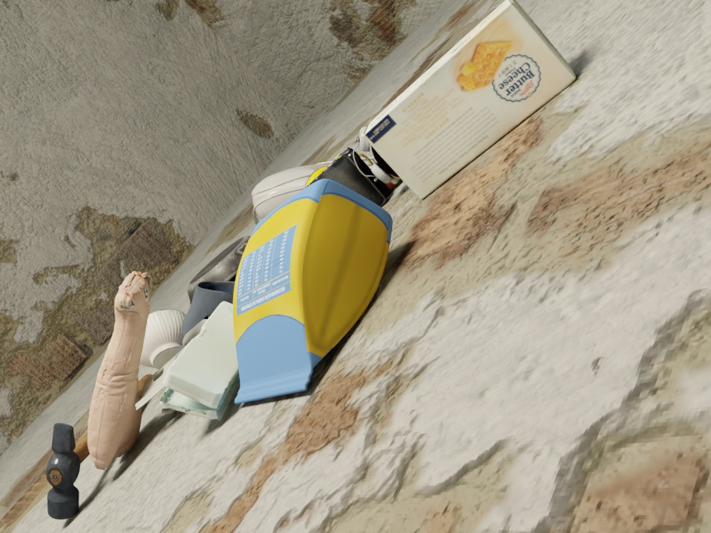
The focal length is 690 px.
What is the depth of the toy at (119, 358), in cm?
94.4
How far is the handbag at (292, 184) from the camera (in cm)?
114.7
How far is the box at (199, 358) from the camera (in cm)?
80.8
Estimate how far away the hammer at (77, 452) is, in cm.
104.3
